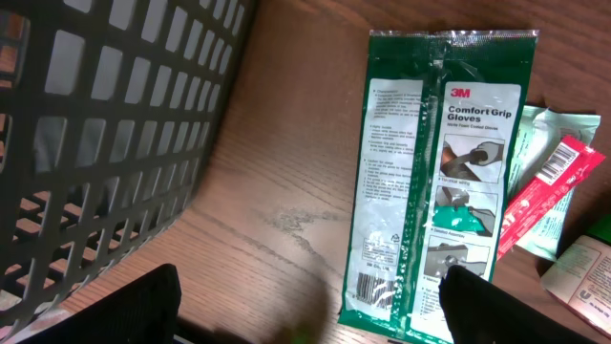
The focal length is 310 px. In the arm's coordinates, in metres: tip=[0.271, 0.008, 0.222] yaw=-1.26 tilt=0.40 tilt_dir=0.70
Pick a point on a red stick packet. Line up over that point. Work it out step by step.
Red stick packet: pixel (574, 161)
Going straight down, the gripper lands at: (342, 186)
Error right in the image ~ 0.187 m
Error up in the image ~ 0.032 m
Image right, in the arm's axes = (cos(yaw), sin(yaw)) = (cos(-1.26), sin(-1.26)) = (0.306, -0.952)
Image up, in the arm's axes = (-sin(yaw), cos(yaw)) = (0.952, 0.306)
Move = error right * image right + error up * image up = 0.187 * (0.306, -0.952) + 0.032 * (0.952, 0.306) = (0.088, -0.168) m
Target = tip + move = (0.271, 0.008) + (0.088, -0.168) = (0.359, -0.160) m
Distance to move = sqrt(0.088**2 + (-0.168)**2) = 0.190 m
Lined up before moving (within 0.02 m)? 0.190 >= 0.02, so no
